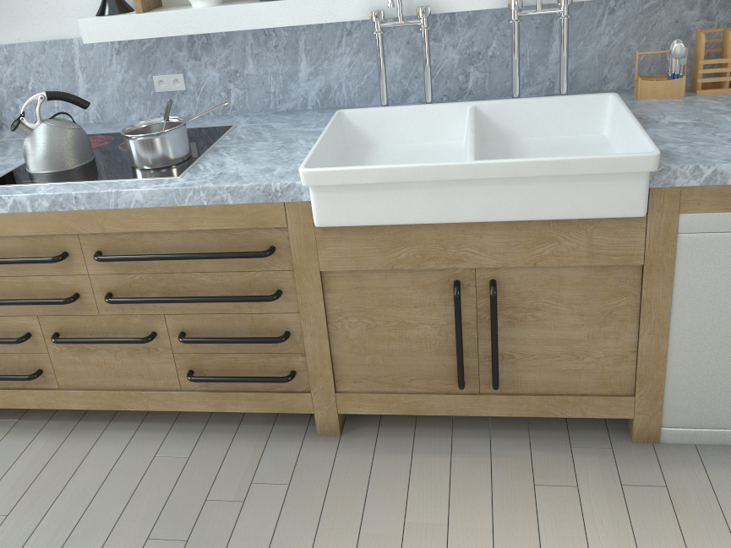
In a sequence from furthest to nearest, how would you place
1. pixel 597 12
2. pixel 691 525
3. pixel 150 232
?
pixel 597 12
pixel 150 232
pixel 691 525

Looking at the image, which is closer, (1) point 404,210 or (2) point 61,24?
(1) point 404,210

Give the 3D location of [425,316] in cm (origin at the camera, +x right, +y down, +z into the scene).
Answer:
(19, 14, 244)

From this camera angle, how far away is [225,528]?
7.68 feet

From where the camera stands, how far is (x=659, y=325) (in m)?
2.33

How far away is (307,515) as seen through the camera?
7.75ft

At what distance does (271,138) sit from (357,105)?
1.64 feet

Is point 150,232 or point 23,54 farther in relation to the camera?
point 23,54

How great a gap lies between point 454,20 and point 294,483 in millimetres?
1815

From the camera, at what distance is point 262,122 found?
298cm

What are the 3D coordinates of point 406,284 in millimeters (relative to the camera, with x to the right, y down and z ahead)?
(129, 32, 2396)

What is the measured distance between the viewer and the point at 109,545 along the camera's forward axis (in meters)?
2.31

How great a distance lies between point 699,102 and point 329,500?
1862 mm

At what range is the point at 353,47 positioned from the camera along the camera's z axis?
2982 mm

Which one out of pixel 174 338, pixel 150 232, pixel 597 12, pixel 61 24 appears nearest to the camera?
pixel 150 232

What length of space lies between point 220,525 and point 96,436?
74 cm

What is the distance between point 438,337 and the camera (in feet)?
8.10

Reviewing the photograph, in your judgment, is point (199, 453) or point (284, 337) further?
point (199, 453)

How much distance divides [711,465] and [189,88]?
242cm

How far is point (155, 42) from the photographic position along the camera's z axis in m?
3.08

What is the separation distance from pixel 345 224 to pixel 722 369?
1250 millimetres

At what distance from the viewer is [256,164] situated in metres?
2.48

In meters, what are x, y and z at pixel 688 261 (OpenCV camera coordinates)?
(0.94, -0.04, 2.23)
